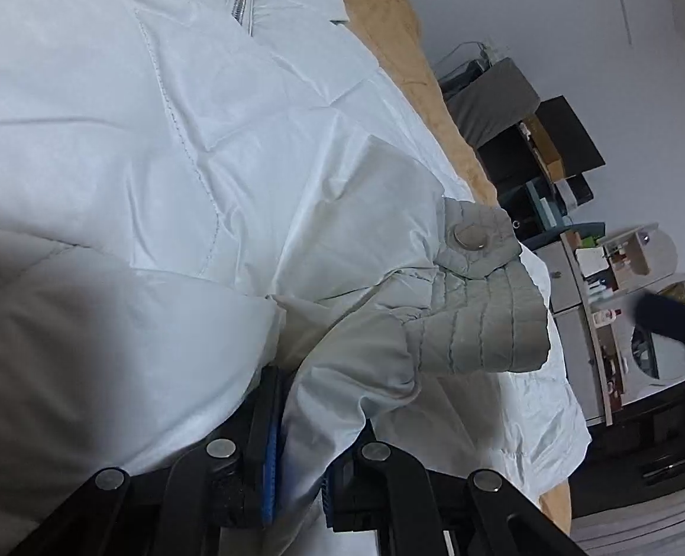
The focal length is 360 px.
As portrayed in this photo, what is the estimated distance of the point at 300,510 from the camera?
7.8cm

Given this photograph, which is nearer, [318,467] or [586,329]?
[318,467]

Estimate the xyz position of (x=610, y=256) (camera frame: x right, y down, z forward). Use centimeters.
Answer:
(120.9, -10.3, 131.1)

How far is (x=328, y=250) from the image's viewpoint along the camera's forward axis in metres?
0.138

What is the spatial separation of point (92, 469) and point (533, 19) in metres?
2.232

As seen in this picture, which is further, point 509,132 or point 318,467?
point 509,132

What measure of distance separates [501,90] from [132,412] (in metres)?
1.776

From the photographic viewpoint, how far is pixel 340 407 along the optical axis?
0.090 m

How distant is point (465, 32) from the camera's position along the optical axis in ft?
5.028

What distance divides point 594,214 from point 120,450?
209.1 centimetres

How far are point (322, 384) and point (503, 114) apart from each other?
166.2cm

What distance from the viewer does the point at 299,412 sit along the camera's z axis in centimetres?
8.6

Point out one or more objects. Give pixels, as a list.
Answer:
- grey cuff [482, 297]

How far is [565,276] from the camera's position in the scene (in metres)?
1.336

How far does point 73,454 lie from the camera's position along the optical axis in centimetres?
5.5

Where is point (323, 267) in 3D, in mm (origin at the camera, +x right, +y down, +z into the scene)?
(-7, -4, 134)

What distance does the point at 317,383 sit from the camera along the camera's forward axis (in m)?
0.093
